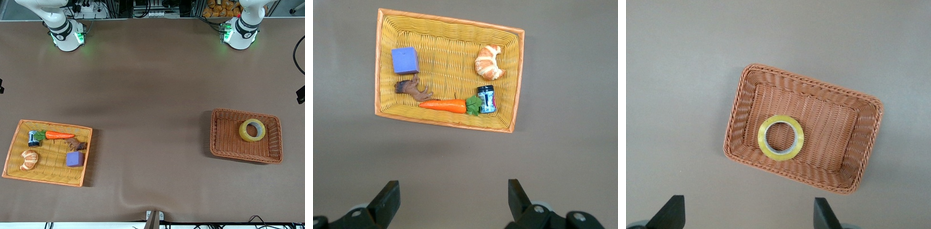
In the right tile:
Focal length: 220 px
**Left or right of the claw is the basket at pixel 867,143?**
Right.

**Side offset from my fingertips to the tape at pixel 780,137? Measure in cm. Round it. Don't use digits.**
Five centimetres to the right.

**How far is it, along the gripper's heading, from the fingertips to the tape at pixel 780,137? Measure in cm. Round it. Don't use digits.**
Forty-three centimetres.

